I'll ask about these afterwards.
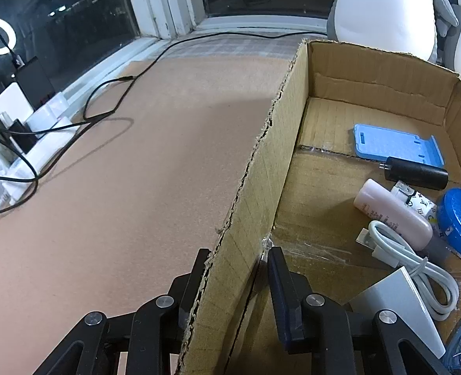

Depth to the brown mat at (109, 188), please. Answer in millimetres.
190 millimetres
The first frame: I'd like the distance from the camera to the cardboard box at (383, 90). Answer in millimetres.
181 millimetres
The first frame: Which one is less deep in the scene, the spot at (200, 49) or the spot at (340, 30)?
The spot at (340, 30)
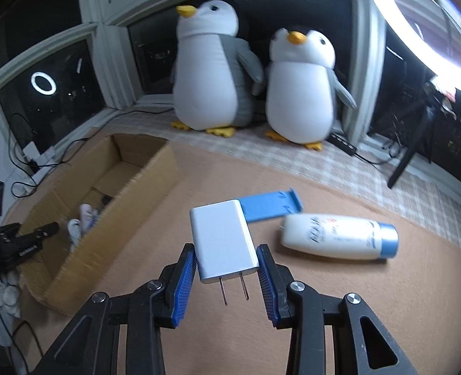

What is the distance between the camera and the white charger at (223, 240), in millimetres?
109 millimetres
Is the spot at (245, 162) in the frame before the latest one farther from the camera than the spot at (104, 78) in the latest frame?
No
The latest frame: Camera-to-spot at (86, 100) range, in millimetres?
487 millimetres
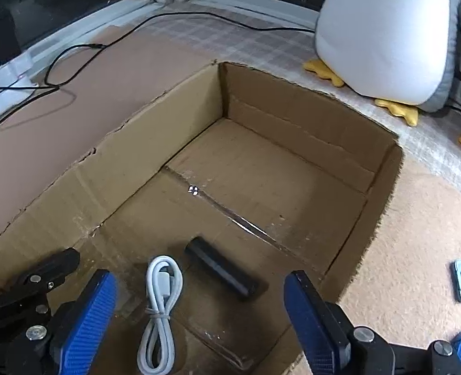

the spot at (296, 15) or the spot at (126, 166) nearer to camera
The spot at (126, 166)
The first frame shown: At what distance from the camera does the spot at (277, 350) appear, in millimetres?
96 millimetres
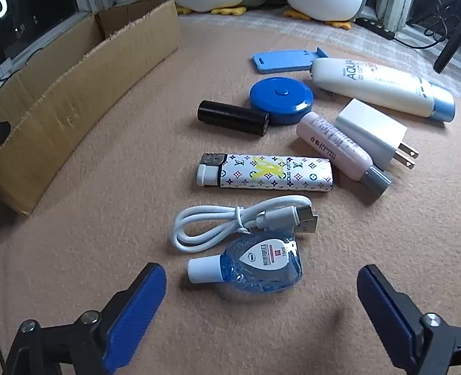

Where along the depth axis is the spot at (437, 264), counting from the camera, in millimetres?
110 millimetres
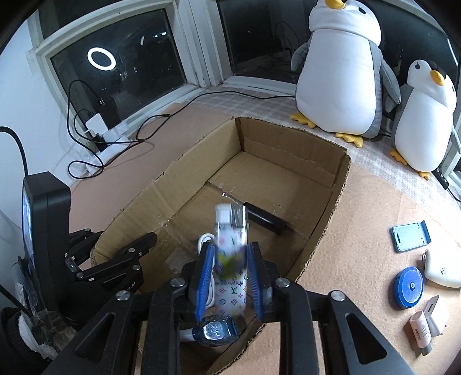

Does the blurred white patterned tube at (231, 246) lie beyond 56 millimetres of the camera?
Yes
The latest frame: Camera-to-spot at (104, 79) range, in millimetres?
335 millimetres
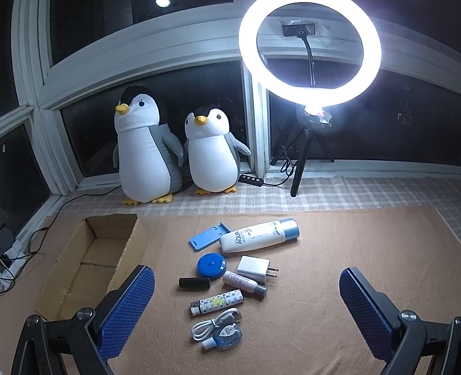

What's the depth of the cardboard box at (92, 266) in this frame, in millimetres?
375 millimetres
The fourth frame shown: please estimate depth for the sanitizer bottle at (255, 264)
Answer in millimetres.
110 millimetres
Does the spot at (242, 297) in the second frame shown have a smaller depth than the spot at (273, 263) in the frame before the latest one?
No
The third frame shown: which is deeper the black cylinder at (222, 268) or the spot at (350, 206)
The spot at (350, 206)
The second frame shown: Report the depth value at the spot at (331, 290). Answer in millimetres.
152 millimetres
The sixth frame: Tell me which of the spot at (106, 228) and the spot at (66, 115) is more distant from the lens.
The spot at (66, 115)
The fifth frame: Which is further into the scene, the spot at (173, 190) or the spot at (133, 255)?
The spot at (173, 190)
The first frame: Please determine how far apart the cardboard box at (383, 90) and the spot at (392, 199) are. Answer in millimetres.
130 millimetres
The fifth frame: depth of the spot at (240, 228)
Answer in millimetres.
115 millimetres
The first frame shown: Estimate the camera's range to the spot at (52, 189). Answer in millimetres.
204 millimetres
